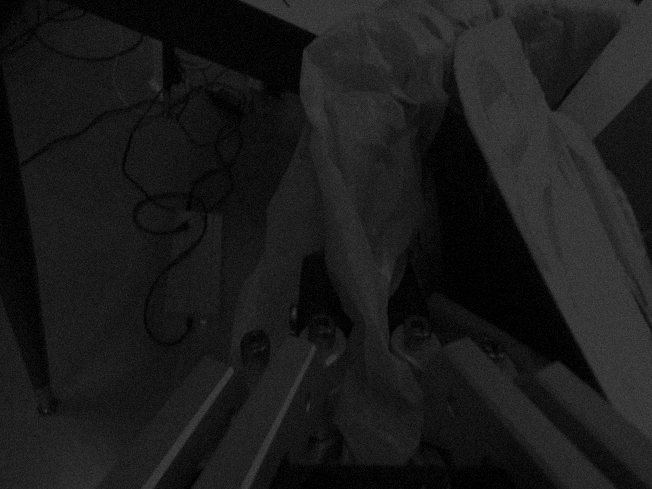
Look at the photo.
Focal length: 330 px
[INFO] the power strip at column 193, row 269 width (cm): 12.9
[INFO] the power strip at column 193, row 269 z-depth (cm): 89.5
